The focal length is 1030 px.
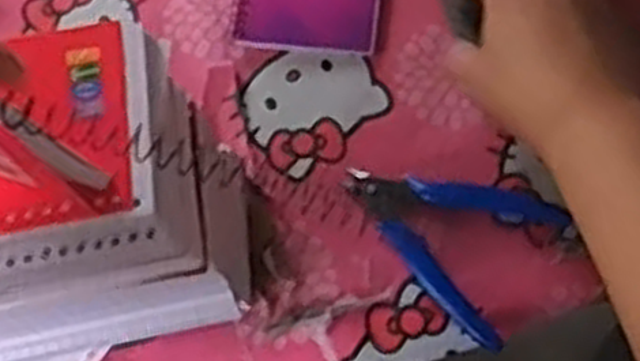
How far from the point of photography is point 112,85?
41.2cm

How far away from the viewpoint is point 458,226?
562 mm

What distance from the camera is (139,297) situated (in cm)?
47.7

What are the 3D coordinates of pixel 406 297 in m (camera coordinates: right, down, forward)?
(0.046, 0.061, 0.550)

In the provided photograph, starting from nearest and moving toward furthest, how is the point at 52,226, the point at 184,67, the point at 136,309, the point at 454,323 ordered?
the point at 52,226 → the point at 136,309 → the point at 454,323 → the point at 184,67

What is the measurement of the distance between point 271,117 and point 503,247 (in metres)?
0.149

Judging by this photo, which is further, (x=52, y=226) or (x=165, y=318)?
(x=165, y=318)

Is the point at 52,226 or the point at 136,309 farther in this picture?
the point at 136,309

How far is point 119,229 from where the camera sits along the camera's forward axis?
15.78 inches

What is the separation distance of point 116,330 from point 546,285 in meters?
0.214

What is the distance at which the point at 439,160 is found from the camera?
0.574 m

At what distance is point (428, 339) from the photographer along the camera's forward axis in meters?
0.550

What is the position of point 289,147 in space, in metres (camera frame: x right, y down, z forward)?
(-0.016, -0.019, 0.586)

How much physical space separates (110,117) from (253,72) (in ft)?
0.667

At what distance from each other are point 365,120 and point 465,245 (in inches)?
3.61

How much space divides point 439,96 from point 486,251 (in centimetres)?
9.4

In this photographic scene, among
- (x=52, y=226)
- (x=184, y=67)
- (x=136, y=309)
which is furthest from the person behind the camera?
(x=184, y=67)

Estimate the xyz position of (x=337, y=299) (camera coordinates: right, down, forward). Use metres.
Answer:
(0.010, 0.061, 0.554)

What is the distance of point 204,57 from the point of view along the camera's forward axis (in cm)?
61.0

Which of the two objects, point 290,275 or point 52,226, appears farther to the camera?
point 290,275

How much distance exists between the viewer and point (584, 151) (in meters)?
0.439

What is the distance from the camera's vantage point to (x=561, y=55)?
1.511ft

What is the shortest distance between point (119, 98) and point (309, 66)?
20.7 centimetres
